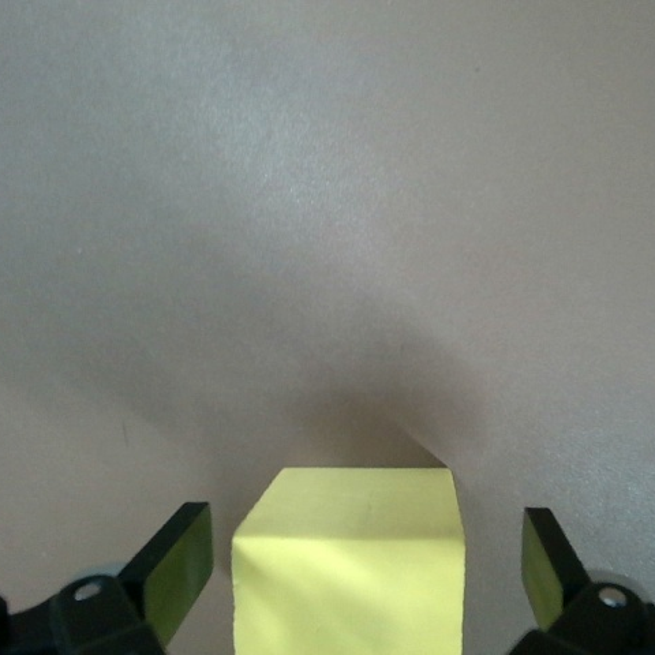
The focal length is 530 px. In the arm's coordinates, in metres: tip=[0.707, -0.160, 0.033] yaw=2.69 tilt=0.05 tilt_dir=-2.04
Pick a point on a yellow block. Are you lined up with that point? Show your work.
Yellow block: pixel (350, 553)
Where the gripper would land: (368, 533)
Offset right in the image: about -0.003 m
Offset up in the image: about 0.005 m, after correcting for the viewing angle (in raw pixels, the point is below the landing spot)
Image right, in the arm's axes = (cos(yaw), sin(yaw)) = (cos(2.69), sin(2.69)) = (-0.900, 0.436)
Image up, in the arm's axes = (-sin(yaw), cos(yaw)) = (-0.436, -0.900)
Move = offset right * image right + offset up * image up = -0.003 * (-0.900, 0.436) + 0.005 * (-0.436, -0.900) = (0.001, -0.006) m
New position = tip + move = (0.707, -0.160) + (0.001, -0.006) = (0.708, -0.166) m
Distance to move = sqrt(0.001^2 + (-0.006)^2) = 0.006 m
Lined up (within 0.02 m)? 0.006 < 0.02, so yes
